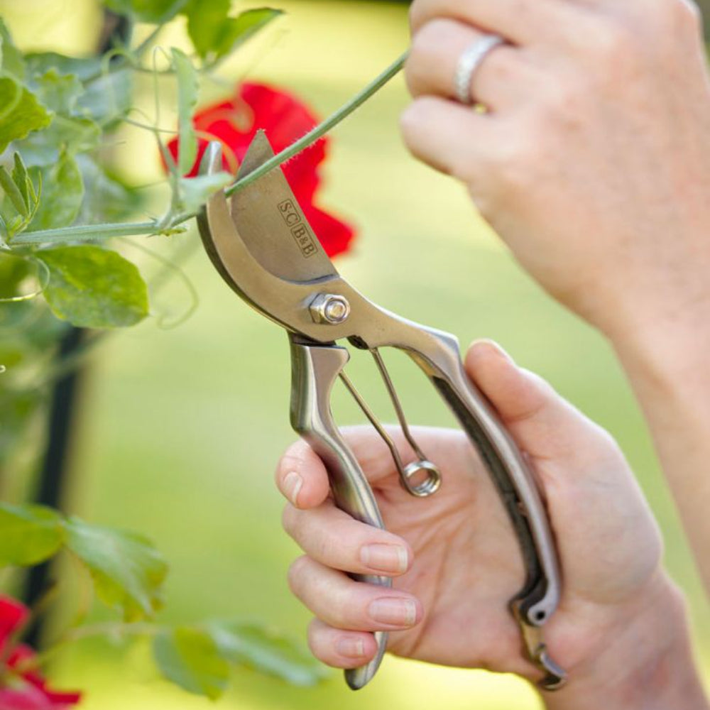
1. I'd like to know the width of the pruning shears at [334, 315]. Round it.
5 cm
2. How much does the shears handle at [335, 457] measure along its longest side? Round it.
11 cm
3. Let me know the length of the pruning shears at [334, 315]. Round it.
20 cm
